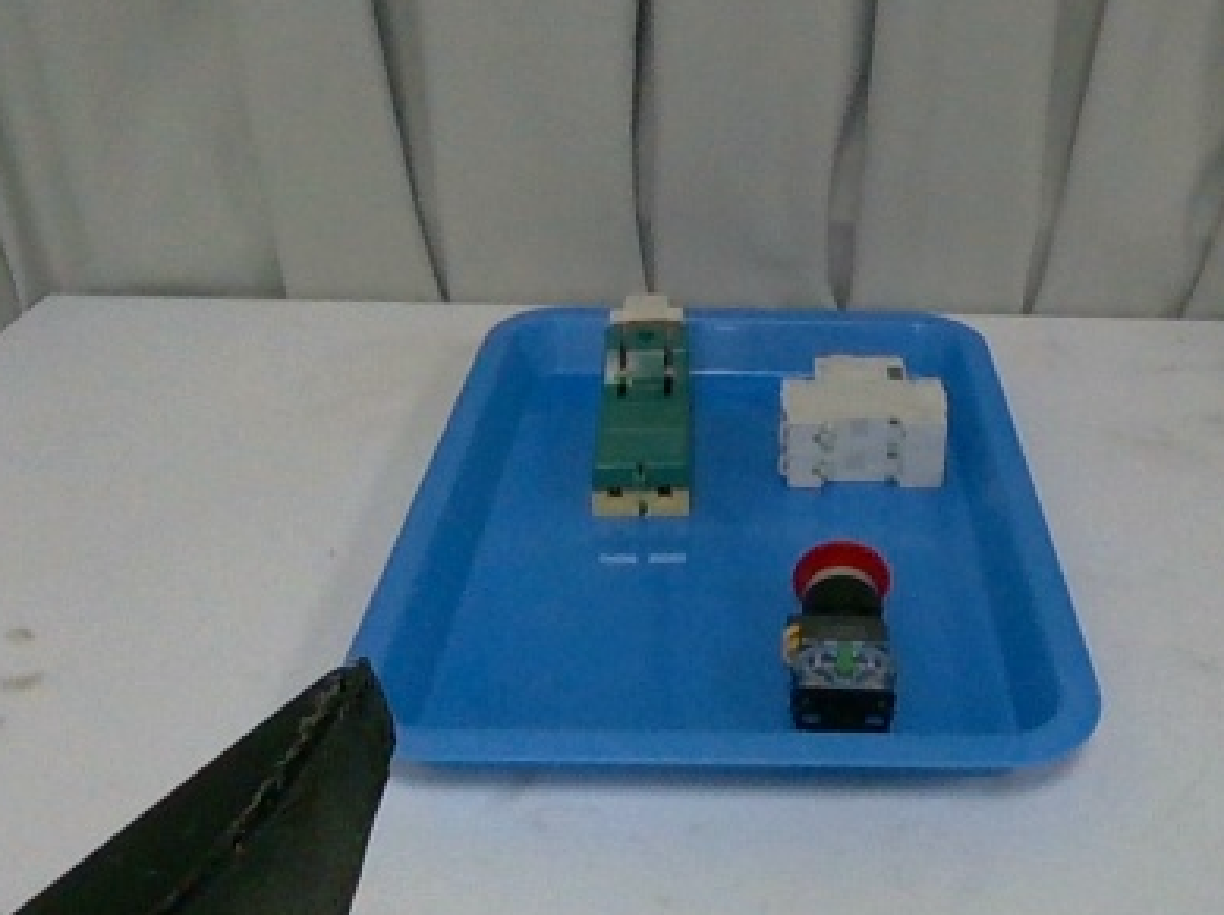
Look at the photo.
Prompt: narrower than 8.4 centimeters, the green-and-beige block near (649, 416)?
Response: Yes

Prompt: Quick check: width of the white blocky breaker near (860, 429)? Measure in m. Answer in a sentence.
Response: The span of the white blocky breaker near (860, 429) from edge to edge is 0.075 meters.

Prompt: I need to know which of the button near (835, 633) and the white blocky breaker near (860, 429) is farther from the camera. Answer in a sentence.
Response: Seen from the camera, of the button near (835, 633) and the white blocky breaker near (860, 429) the further one is the white blocky breaker.

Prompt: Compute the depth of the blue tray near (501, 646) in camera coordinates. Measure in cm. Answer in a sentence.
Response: From the lens, the blue tray near (501, 646) is about 49.6 centimeters away.

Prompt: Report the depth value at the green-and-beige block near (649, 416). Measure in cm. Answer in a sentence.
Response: From the lens, the green-and-beige block near (649, 416) is about 58.1 centimeters away.

